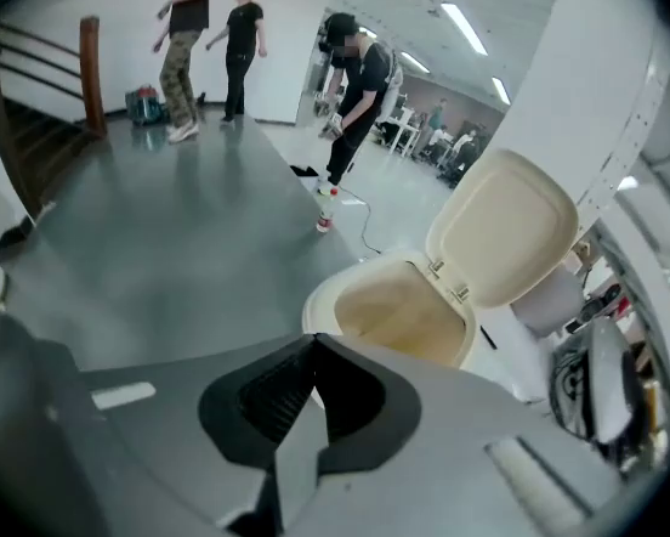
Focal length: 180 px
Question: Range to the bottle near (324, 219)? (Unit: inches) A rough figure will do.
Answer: 33 inches

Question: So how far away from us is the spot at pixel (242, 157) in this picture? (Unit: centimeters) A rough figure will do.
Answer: 118 centimeters

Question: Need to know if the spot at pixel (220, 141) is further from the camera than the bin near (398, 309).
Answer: yes

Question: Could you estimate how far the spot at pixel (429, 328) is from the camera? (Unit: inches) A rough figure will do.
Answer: 14 inches

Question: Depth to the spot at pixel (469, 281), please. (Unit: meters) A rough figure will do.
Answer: 0.29 meters

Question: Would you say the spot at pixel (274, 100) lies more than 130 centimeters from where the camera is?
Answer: yes

